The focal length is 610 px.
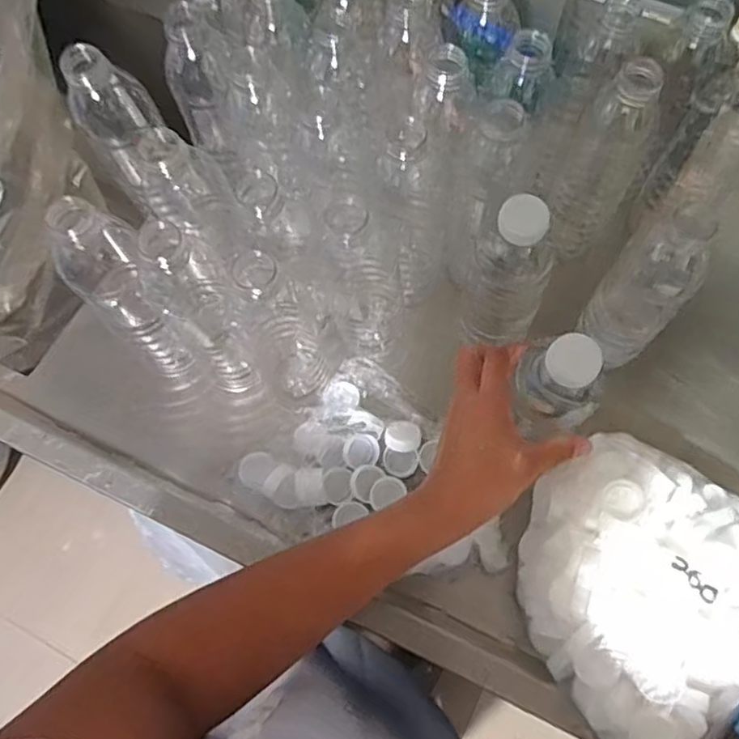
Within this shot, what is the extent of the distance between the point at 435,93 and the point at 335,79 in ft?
0.268

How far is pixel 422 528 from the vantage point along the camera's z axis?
0.412 metres

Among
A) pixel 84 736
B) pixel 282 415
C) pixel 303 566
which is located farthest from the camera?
pixel 282 415

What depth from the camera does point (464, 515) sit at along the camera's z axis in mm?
416

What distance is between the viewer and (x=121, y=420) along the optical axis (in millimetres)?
575

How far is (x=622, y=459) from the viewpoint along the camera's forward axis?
45.3cm

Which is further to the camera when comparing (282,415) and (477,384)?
(282,415)

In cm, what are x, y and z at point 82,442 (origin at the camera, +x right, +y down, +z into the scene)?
(-25.1, 6.5, 55.9)

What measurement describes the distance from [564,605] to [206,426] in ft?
1.131

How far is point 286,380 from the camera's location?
0.562 m

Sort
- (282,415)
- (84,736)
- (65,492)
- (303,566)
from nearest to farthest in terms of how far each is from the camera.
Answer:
1. (84,736)
2. (303,566)
3. (282,415)
4. (65,492)

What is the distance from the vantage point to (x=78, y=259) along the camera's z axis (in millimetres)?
432

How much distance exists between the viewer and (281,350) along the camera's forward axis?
0.563m

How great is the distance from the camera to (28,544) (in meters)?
1.582

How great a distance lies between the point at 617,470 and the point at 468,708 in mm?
999

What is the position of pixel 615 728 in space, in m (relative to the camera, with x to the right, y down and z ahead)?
(0.168, 0.245, 0.403)

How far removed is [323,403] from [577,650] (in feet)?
0.925

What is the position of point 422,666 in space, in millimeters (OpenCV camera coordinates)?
(112, 605, 1230)

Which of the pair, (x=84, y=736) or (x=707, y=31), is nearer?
(x=84, y=736)

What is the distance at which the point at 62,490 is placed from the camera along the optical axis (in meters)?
1.574

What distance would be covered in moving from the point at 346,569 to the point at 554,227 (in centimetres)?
36.6

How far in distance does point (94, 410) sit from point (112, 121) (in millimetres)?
250

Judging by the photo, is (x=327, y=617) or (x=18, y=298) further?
(x=18, y=298)
